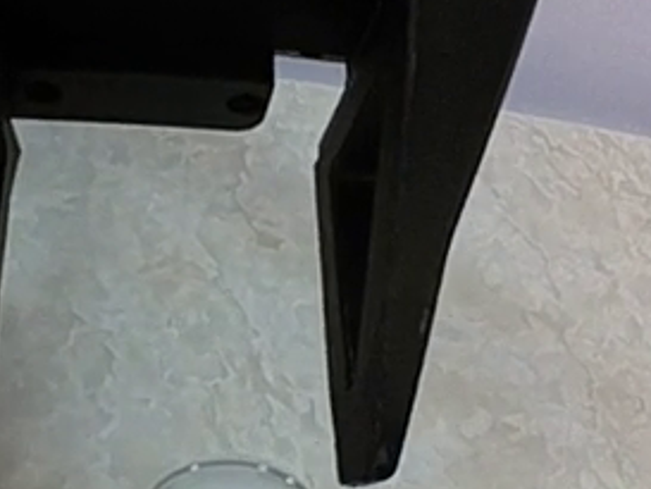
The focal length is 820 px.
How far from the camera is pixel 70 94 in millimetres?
150

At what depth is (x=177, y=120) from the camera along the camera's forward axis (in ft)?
0.523

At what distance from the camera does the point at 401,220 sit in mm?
111

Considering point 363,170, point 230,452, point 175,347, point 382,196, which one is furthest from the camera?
point 175,347

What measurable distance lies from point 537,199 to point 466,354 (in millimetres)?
180

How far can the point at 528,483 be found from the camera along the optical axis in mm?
485

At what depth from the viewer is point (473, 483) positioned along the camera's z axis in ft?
1.564

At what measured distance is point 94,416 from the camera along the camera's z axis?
44.5 centimetres

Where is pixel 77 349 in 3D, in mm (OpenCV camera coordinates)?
(-149, 63, 471)

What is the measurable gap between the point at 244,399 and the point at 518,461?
0.178 m

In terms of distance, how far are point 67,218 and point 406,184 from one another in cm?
46.1

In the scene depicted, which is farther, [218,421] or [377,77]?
[218,421]

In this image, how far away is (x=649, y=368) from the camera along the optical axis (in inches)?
22.44

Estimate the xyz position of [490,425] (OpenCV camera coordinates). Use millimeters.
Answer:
(107, 114, 506)

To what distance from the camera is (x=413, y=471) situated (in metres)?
0.473

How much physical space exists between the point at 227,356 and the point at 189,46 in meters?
0.362

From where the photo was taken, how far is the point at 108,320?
489 mm

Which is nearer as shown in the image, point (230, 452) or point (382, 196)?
point (382, 196)

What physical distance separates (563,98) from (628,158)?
3.91 inches

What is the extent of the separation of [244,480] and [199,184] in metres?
0.513

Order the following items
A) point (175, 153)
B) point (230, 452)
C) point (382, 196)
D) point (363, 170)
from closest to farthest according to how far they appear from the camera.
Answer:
point (382, 196), point (363, 170), point (230, 452), point (175, 153)

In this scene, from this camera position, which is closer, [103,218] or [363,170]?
[363,170]

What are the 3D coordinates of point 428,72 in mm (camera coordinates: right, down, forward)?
(14, -23, 110)
